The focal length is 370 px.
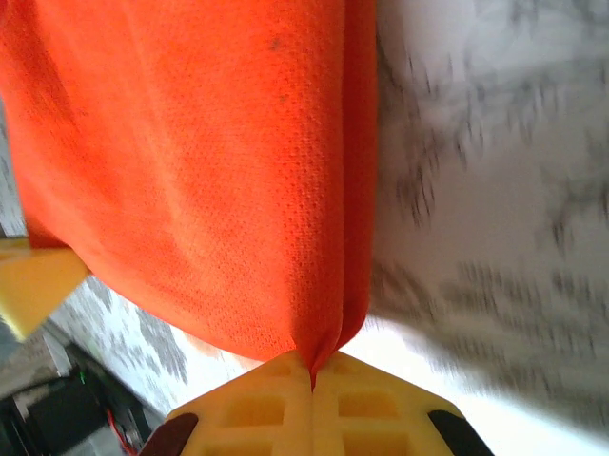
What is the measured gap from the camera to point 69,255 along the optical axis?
16.4 cm

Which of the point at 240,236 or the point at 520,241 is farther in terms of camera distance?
the point at 240,236

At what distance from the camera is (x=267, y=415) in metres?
0.072

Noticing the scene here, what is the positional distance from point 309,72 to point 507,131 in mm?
38

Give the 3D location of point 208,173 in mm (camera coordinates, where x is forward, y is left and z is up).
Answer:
(91, 24, 13)

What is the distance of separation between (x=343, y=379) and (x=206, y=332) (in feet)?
0.193

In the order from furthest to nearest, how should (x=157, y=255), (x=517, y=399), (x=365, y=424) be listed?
(x=157, y=255) > (x=517, y=399) > (x=365, y=424)

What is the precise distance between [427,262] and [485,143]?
1.20 inches

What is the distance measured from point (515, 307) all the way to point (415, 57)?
2.20 inches

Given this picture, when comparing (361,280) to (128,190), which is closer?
(361,280)

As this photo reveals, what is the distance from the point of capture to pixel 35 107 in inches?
5.38

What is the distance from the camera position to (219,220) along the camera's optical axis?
0.096 meters

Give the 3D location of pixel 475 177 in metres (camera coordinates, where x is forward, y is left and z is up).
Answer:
(0.074, -0.034, 0.010)

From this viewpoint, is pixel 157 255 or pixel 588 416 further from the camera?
pixel 157 255

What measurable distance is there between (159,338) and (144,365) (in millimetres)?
65

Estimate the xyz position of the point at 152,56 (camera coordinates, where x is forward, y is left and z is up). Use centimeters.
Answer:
(8.7, 3.6, 4.0)

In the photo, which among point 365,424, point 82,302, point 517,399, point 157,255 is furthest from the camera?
point 82,302

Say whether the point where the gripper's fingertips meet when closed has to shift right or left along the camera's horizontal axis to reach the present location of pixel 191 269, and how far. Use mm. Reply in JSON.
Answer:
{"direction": "left", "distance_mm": 37}

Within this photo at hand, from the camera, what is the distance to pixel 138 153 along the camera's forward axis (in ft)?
0.388

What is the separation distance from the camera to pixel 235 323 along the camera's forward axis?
4.25 inches

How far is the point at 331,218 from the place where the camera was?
0.250ft

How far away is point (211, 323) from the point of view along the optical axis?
0.377 feet

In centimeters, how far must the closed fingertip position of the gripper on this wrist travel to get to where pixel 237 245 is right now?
3.6

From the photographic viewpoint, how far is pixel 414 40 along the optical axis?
0.073 metres

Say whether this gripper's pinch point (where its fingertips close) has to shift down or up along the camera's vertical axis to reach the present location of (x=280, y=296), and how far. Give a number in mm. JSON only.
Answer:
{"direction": "up", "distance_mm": 19}

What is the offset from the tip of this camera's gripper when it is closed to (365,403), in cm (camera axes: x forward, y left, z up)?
(-2.2, -1.0, 0.2)

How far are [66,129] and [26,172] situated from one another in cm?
3.3
